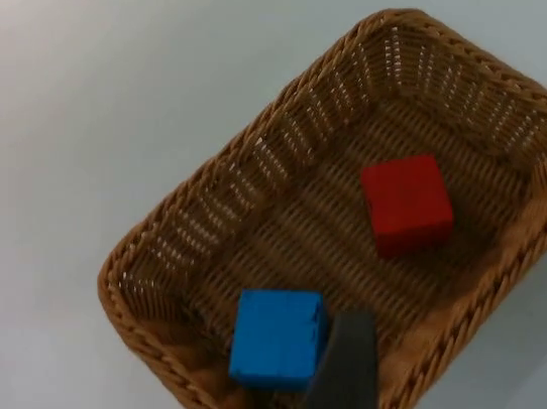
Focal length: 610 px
**Question:** Reading the scene left to right like a line of text, which comes first, the red cube @ <409, 202> or the blue cube @ <281, 325>?
**Answer:** The blue cube

**Question:** Would a robot be mistaken if it reported that the blue cube @ <281, 325> appears left of the red cube @ <409, 202> in the camera image?
**Answer:** No

